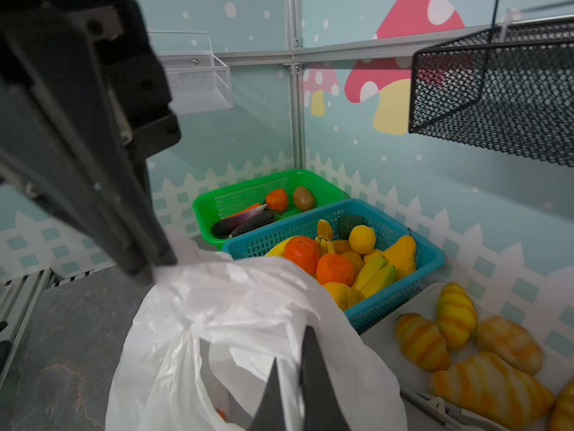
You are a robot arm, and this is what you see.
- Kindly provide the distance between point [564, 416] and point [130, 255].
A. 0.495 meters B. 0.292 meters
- A.
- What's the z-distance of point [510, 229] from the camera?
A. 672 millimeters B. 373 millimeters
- B.
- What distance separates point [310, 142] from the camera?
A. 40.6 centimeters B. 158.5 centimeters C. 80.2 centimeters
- C.
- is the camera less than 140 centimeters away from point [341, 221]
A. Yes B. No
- A.
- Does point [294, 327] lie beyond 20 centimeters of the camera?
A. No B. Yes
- A.
